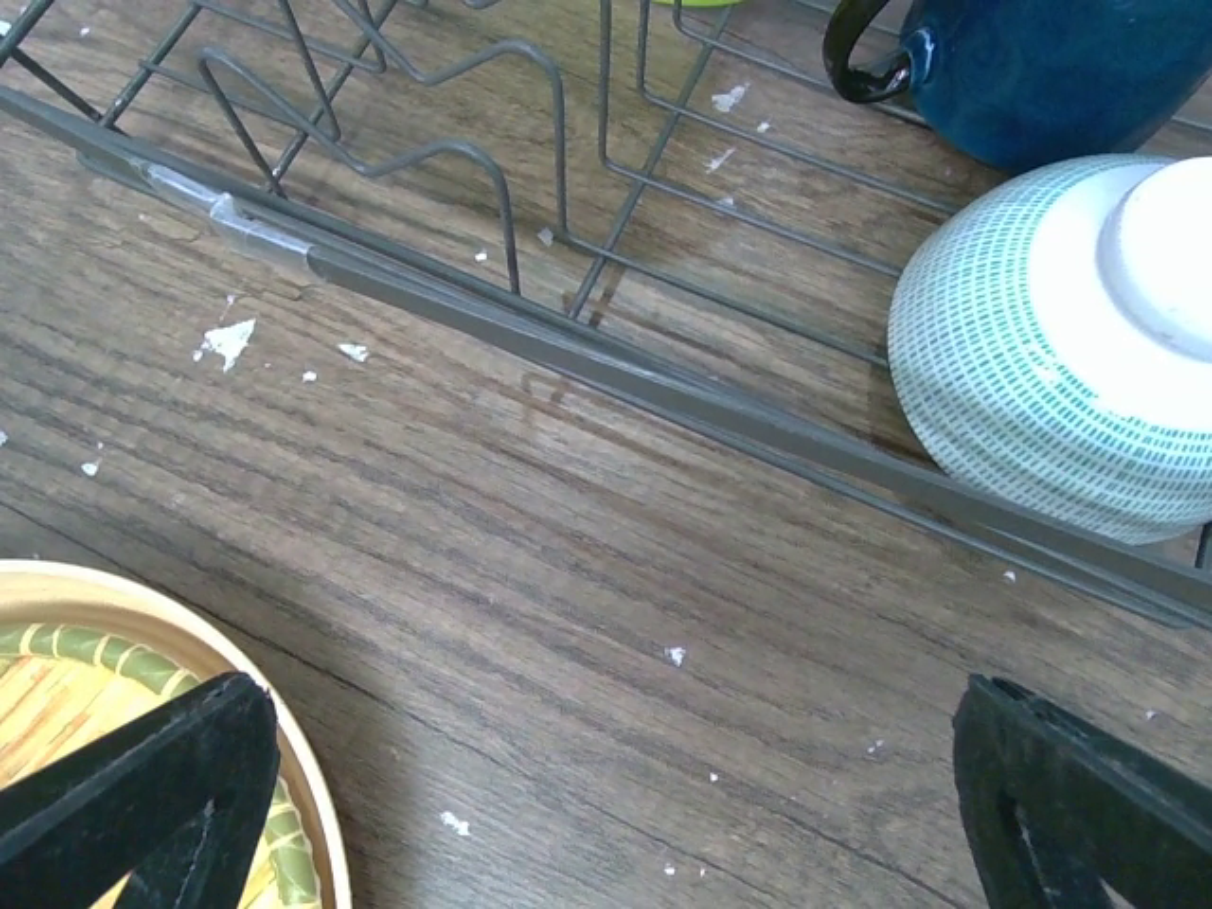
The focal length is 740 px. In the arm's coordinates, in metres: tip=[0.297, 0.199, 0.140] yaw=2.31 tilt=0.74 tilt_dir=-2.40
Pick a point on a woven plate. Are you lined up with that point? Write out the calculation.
Woven plate: pixel (99, 648)
Going straight down, the gripper lands at: (611, 701)
Offset right in the image: about -0.134 m
Offset up in the image: about 0.011 m
Image right, in the arm's axes = (cos(yaw), sin(yaw)) = (cos(2.31), sin(2.31)) = (-0.674, 0.739)
Image up, in the arm's axes = (-sin(yaw), cos(yaw)) = (-0.739, -0.674)
Move = offset right * image right + offset up * image up = -0.134 * (-0.674, 0.739) + 0.011 * (-0.739, -0.674) = (0.082, -0.106) m
Target = tip + move = (0.297, 0.199) + (0.082, -0.106) = (0.379, 0.093) m
Length of the move = sqrt(0.082^2 + (-0.106)^2) = 0.134 m
Lined up (within 0.02 m)? 0.134 >= 0.02, so no
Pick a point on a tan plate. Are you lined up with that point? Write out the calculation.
Tan plate: pixel (40, 591)
Going straight down, the gripper lands at: (611, 701)
Offset right in the image: about -0.157 m
Offset up in the image: about 0.027 m
Image right, in the arm's axes = (cos(yaw), sin(yaw)) = (cos(2.31), sin(2.31)) = (-0.674, 0.739)
Image up, in the arm's axes = (-sin(yaw), cos(yaw)) = (-0.739, -0.674)
Move = offset right * image right + offset up * image up = -0.157 * (-0.674, 0.739) + 0.027 * (-0.739, -0.674) = (0.086, -0.134) m
Target = tip + move = (0.297, 0.199) + (0.086, -0.134) = (0.383, 0.065) m
Length of the move = sqrt(0.086^2 + (-0.134)^2) = 0.159 m
Lined up (within 0.02 m)? 0.159 >= 0.02, so no
